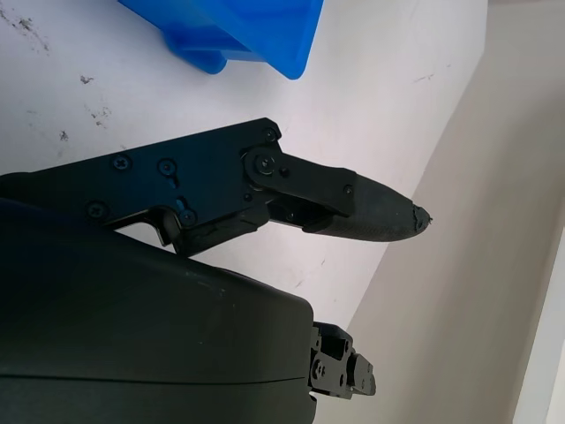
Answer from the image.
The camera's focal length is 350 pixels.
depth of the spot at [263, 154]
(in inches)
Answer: 3.3
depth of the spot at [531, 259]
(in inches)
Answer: 21.0
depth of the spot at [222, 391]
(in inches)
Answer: 2.7
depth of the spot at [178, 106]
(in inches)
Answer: 8.4
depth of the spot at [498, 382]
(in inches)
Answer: 19.1
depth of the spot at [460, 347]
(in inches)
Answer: 20.3
